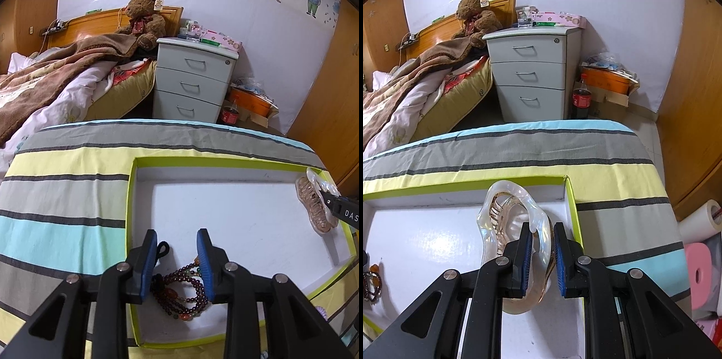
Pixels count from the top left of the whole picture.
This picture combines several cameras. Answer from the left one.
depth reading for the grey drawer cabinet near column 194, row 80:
0.764 meters
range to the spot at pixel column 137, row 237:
0.132 meters
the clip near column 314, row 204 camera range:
0.169 meters
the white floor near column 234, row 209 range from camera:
0.167 meters
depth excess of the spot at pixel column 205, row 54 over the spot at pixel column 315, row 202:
0.479 meters
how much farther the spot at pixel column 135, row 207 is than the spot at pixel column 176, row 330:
0.060 meters
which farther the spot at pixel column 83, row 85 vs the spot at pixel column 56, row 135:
the spot at pixel column 83, row 85
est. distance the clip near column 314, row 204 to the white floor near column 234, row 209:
0.120 meters
